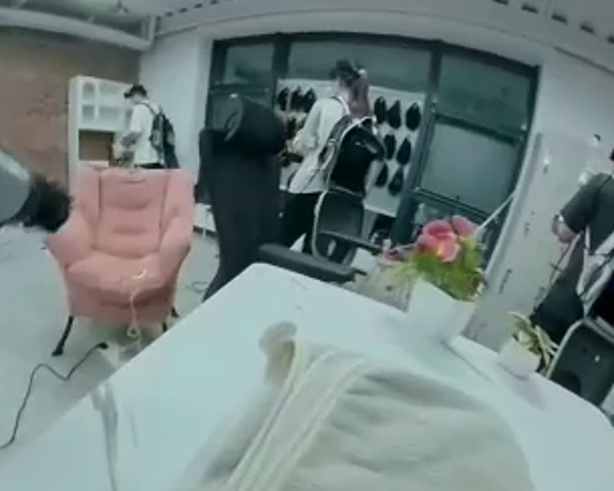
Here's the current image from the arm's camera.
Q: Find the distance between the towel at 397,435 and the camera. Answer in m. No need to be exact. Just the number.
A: 0.21
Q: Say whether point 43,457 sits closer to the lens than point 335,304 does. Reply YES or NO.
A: YES
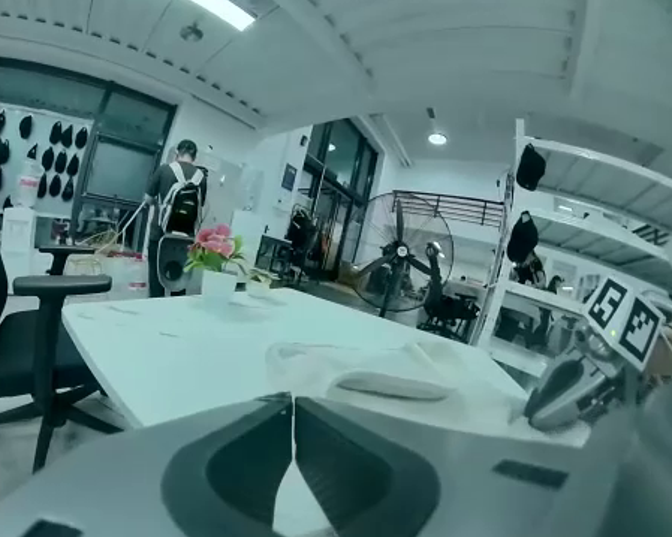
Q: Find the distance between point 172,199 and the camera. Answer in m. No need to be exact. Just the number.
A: 1.43
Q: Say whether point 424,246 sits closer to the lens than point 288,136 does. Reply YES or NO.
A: YES
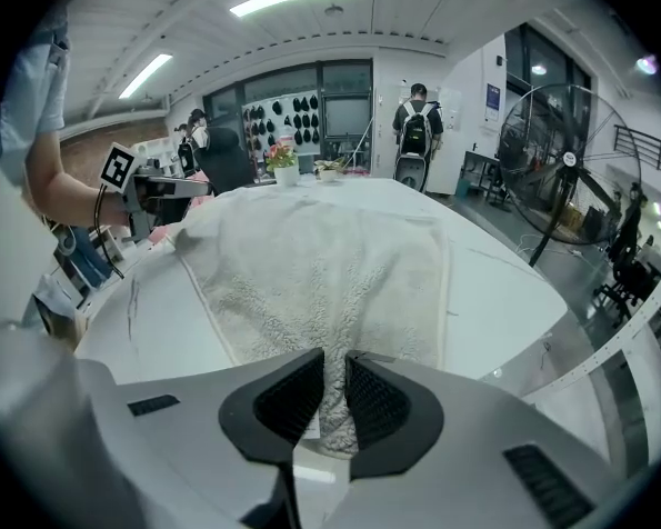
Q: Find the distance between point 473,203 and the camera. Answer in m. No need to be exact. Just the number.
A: 1.97
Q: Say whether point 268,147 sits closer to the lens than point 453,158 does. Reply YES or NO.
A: NO
